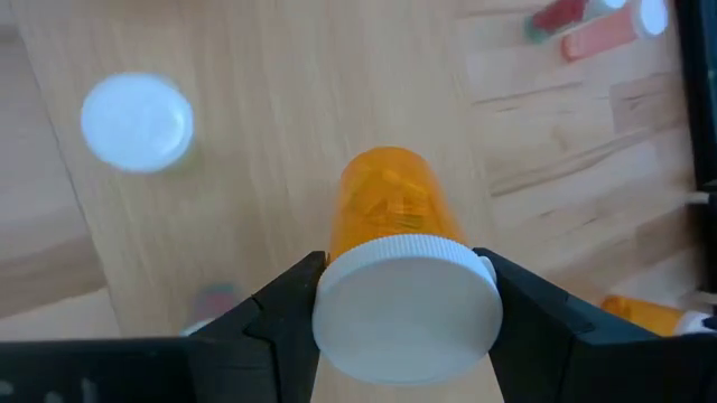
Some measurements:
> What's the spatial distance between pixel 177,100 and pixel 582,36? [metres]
around 0.299 m
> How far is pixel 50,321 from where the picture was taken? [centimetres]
around 17.6 cm
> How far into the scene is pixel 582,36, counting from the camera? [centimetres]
around 27.5 cm
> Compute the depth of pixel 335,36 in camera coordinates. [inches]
around 6.7 in
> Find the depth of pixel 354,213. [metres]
around 0.098 m
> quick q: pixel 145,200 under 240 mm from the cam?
yes
